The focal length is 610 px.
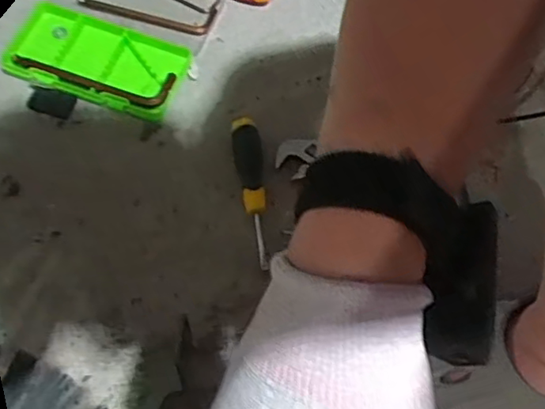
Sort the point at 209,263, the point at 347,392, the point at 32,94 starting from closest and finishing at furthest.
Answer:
the point at 347,392 → the point at 209,263 → the point at 32,94

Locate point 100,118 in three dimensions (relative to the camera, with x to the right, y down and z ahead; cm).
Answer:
(-18.0, -9.0, 64.7)

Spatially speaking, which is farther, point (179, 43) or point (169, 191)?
point (179, 43)

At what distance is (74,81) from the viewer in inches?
25.49

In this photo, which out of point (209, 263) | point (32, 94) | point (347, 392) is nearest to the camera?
point (347, 392)

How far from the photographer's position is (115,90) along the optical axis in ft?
2.134

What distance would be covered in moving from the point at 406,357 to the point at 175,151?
470mm

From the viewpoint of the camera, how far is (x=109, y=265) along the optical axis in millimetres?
580

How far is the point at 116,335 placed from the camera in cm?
54.7

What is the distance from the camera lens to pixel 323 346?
201mm

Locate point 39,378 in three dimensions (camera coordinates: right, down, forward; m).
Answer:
(-0.199, 0.149, 0.527)

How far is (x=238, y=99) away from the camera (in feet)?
2.133

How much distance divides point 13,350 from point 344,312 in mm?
423

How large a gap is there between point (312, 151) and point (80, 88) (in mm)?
252

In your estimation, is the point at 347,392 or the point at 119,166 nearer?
the point at 347,392

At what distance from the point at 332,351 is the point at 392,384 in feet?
0.076

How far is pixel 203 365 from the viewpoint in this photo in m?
0.533

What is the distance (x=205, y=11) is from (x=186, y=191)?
23.8cm

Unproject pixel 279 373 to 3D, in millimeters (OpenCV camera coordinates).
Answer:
(2, 57, 208)

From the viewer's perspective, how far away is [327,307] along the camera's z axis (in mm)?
203

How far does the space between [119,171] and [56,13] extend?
20.1 cm

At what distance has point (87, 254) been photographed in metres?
0.586

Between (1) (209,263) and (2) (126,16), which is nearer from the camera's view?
(1) (209,263)
